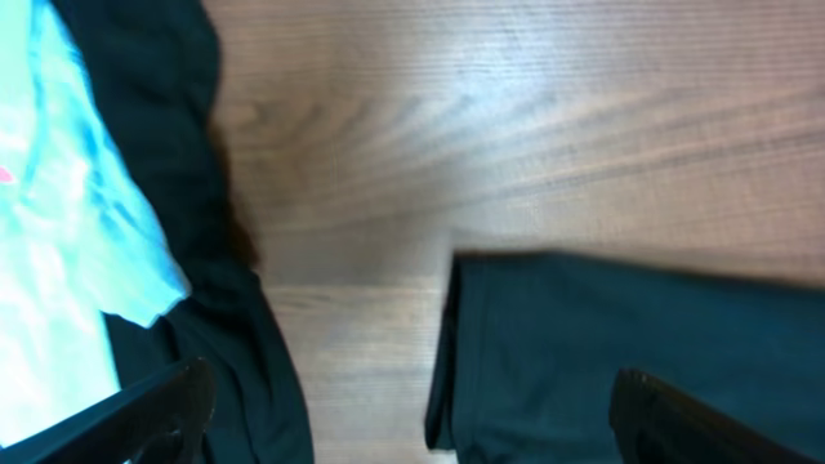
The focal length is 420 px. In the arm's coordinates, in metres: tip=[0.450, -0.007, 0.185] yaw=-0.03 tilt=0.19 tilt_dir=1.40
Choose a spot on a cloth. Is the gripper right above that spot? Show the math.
Cloth: pixel (87, 264)
Spot straight below the gripper: (404, 208)
Gap right in the image ~ -0.186 m
Gap up in the image ~ -0.027 m
Image right, in the arm's axes = (cos(yaw), sin(yaw)) = (cos(-0.03), sin(-0.03)) = (1.000, -0.030)
Image up, in the arm's axes = (-sin(yaw), cos(yaw)) = (0.030, 1.000)
Move = gap right * image right + gap up * image up = -0.186 * (1.000, -0.030) + (-0.027) * (0.030, 1.000) = (-0.187, -0.021) m
New position = tip + move = (0.450, -0.007) + (-0.187, -0.021) = (0.263, -0.028) m
Length of the move = sqrt((-0.187)**2 + (-0.021)**2) = 0.188 m
Lined up (within 0.02 m)? 0.188 >= 0.02, so no
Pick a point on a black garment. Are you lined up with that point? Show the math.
Black garment: pixel (560, 317)
Spot straight below the gripper: (404, 208)
Gap right in the image ~ 0.112 m
Gap up in the image ~ -0.078 m
Image right, in the arm's axes = (cos(yaw), sin(yaw)) = (cos(-0.03), sin(-0.03)) = (1.000, -0.030)
Image up, in the arm's axes = (-sin(yaw), cos(yaw)) = (0.030, 1.000)
Move = gap right * image right + gap up * image up = 0.112 * (1.000, -0.030) + (-0.078) * (0.030, 1.000) = (0.110, -0.081) m
New position = tip + move = (0.450, -0.007) + (0.110, -0.081) = (0.560, -0.088) m
Length of the move = sqrt(0.110**2 + (-0.081)**2) = 0.137 m
Lined up (within 0.02 m)? 0.137 >= 0.02, so no
